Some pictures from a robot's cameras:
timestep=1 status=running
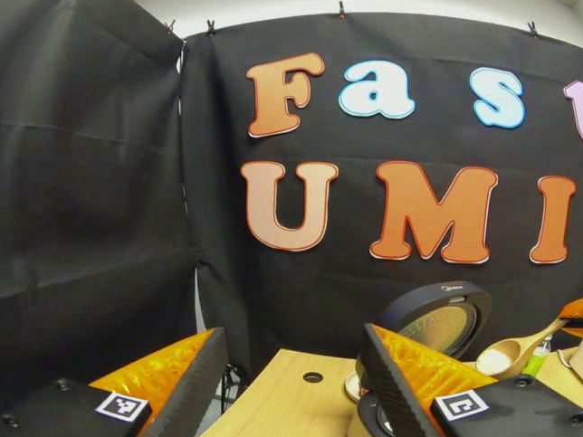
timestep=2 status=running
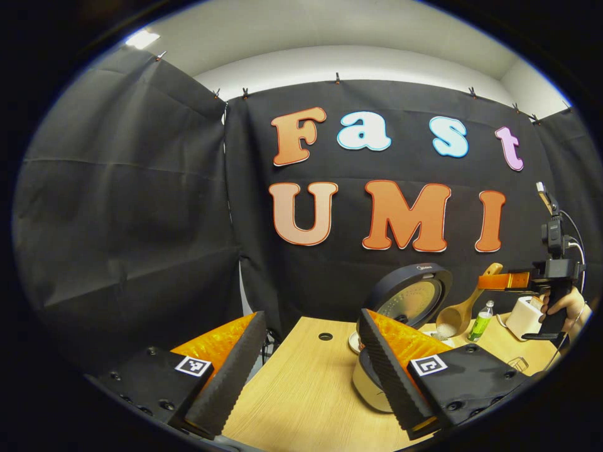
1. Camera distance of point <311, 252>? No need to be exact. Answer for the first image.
approx. 93 cm
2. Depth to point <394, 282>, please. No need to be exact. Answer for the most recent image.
approx. 34 cm
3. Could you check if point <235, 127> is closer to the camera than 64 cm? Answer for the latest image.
no
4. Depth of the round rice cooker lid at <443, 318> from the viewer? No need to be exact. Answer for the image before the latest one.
approx. 41 cm
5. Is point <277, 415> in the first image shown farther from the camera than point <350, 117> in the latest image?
no
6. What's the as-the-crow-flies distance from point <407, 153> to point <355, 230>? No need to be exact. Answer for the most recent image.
approx. 45 cm
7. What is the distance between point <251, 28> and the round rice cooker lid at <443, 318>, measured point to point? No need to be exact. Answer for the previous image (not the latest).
approx. 125 cm
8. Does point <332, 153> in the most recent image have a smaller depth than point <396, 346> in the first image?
no
